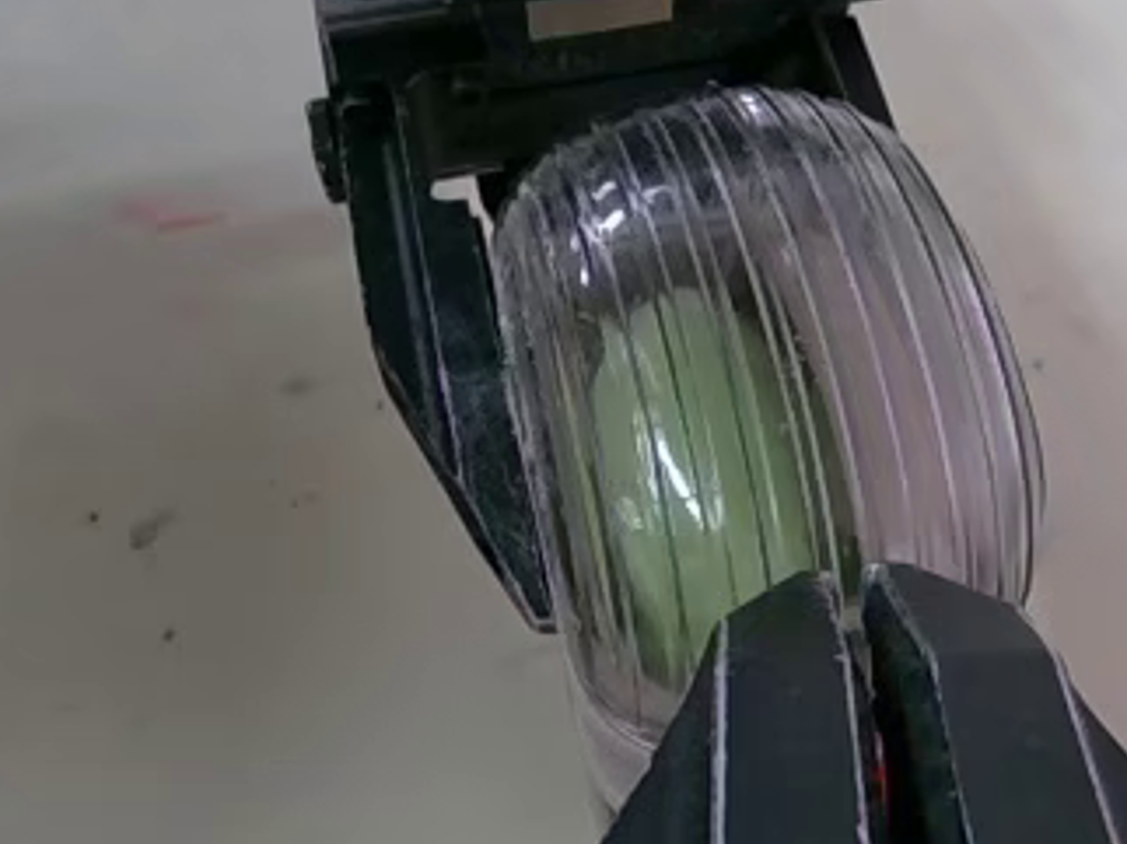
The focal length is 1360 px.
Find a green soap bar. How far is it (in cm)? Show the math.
Pixel: (705, 516)
Edge pixels: (602, 509), (795, 457)
Apparent span = √((795 - 602)² + (509 - 457)²) = 200 px
Actual span ≈ 1.8 cm
Depth = focal length × actual span / apparent span = 1360 × 1.8 / 200 = 12.2 cm
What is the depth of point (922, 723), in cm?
7.5
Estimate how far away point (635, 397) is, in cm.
12.3
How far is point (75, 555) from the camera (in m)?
0.23
